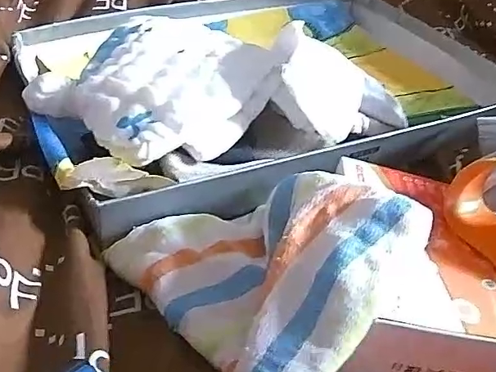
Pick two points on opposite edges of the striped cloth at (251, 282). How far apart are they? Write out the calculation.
True size ≈ 10.4 cm
Edges: (190, 344), (354, 182)
Size in pixels = √((354 - 190)² + (344 - 182)²) = 231 px
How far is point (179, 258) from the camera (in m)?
0.280
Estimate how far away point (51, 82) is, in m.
0.337
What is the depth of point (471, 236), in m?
0.296
